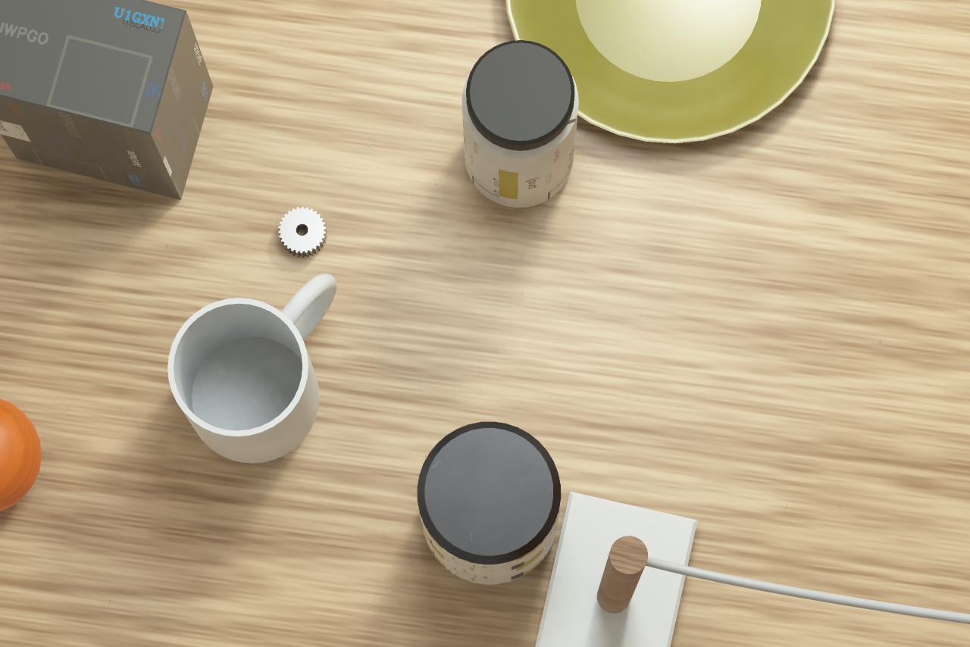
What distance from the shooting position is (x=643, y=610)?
65.51 inches

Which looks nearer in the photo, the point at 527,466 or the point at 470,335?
the point at 527,466

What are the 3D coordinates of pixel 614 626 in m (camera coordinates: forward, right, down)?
(1.663, 0.070, 0.163)

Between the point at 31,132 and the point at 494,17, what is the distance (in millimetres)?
274

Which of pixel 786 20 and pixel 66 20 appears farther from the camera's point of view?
pixel 786 20

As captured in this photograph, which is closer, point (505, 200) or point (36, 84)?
point (36, 84)

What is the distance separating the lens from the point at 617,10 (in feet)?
5.70

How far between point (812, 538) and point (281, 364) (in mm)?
306

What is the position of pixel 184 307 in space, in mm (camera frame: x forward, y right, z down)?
(1711, -166, -9)

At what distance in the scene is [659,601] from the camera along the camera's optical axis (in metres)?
1.67

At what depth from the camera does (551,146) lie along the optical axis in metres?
1.60

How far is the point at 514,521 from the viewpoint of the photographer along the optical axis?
1.58 metres

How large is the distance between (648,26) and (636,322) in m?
0.17

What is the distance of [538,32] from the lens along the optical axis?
1722 millimetres

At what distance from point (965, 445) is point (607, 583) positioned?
258 millimetres

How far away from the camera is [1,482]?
164.3 centimetres

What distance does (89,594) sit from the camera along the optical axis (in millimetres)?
1682
